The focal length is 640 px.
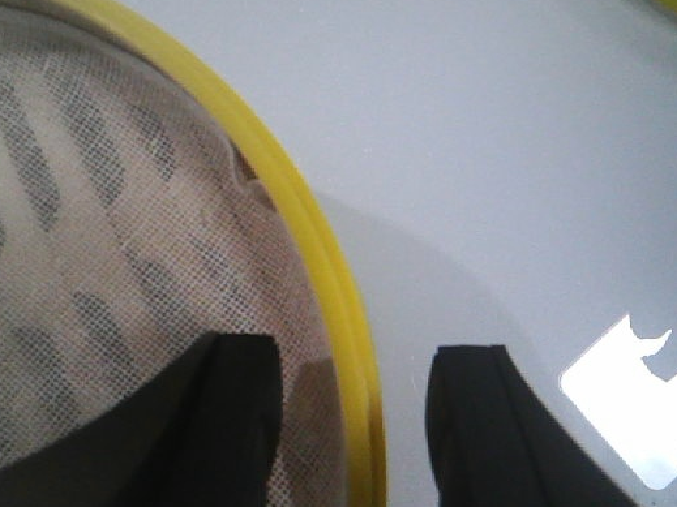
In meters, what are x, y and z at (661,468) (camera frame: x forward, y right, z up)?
(0.232, 0.117, -0.078)

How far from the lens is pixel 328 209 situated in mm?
249

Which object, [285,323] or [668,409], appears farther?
[668,409]

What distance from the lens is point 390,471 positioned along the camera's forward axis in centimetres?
23.4

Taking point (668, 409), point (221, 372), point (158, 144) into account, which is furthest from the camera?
point (668, 409)

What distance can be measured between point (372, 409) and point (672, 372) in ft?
0.494

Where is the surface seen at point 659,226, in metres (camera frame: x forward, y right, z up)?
(0.244, 0.124, 0.011)

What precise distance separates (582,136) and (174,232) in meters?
0.168

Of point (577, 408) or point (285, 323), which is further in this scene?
point (577, 408)

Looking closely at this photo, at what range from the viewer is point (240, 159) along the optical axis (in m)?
0.157

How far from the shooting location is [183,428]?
0.290 ft

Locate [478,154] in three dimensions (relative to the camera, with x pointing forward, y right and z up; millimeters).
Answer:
(250, 55, 39)

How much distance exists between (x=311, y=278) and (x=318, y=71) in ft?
0.453

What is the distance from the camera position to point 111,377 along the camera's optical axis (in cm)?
16.5

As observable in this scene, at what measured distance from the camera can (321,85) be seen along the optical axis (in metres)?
0.255

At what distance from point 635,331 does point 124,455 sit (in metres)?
0.212

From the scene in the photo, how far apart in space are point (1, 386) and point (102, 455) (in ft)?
0.349

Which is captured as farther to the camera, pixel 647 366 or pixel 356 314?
pixel 647 366

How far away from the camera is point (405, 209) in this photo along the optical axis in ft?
0.812

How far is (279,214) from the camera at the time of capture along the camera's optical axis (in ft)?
0.472

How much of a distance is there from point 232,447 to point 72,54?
0.386 feet

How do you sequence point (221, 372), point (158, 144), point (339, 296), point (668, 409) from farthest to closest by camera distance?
point (668, 409) > point (158, 144) > point (339, 296) > point (221, 372)

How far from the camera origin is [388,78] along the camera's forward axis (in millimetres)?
255
